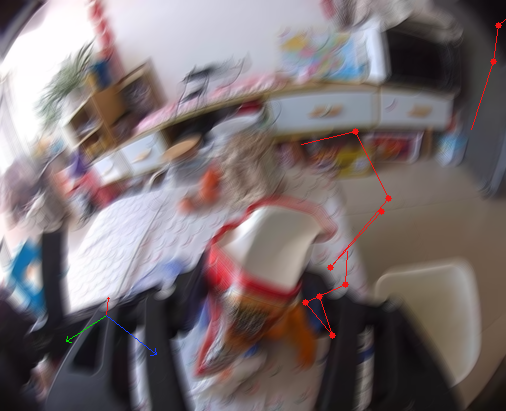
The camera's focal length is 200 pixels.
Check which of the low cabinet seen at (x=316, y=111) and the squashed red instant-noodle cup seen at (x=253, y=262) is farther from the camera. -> low cabinet
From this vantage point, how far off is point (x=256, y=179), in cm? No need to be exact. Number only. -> 31
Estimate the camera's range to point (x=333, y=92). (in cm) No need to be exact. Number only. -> 64
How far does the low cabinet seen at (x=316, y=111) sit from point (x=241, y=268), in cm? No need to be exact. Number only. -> 81
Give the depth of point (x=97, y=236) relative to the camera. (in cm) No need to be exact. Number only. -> 44
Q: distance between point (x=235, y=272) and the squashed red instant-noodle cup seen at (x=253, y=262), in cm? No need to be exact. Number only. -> 1
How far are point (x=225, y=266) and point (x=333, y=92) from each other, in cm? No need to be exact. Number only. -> 81
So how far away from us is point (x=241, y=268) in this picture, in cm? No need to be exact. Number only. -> 8
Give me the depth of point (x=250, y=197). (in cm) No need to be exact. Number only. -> 34
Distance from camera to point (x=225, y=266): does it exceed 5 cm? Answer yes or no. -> yes
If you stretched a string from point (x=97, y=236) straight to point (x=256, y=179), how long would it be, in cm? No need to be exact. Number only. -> 50
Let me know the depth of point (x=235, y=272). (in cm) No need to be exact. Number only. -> 8
